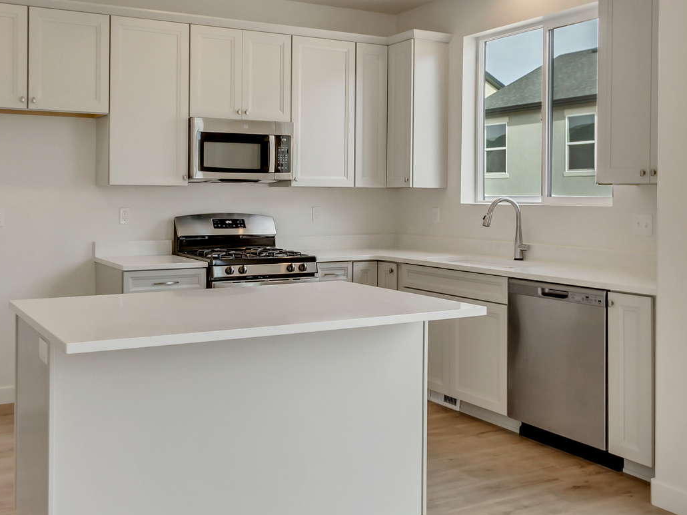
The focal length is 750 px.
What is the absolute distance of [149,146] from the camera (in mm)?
4311

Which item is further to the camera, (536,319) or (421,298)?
(536,319)

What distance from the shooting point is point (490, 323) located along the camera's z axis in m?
4.20

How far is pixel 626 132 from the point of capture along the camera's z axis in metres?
3.63

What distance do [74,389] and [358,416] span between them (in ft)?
3.49

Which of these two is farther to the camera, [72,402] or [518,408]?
[518,408]

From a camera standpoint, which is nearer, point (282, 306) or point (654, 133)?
point (282, 306)

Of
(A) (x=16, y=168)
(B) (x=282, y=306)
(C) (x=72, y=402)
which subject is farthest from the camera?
(A) (x=16, y=168)

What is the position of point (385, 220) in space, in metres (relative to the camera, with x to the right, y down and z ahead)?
(0.30, -0.29, 5.75)

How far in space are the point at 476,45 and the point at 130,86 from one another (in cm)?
232

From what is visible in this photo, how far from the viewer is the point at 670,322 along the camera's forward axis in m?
3.22

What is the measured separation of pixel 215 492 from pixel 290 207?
2970mm

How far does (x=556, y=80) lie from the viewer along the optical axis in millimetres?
4534

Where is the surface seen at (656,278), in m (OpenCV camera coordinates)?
(1.41, 0.08, 3.67)

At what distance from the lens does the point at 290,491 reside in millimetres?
2690

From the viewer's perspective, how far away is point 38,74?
3.90m

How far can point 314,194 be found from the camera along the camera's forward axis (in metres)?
5.36

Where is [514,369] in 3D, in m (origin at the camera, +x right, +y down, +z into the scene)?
(0.86, 0.57, 4.10)

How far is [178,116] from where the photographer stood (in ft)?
14.4

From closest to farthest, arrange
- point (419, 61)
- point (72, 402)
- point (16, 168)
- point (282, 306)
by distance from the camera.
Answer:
point (72, 402) → point (282, 306) → point (16, 168) → point (419, 61)

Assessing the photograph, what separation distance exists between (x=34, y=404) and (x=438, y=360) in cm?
272

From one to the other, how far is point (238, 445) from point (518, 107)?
10.3ft

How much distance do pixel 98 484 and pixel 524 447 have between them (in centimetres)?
239
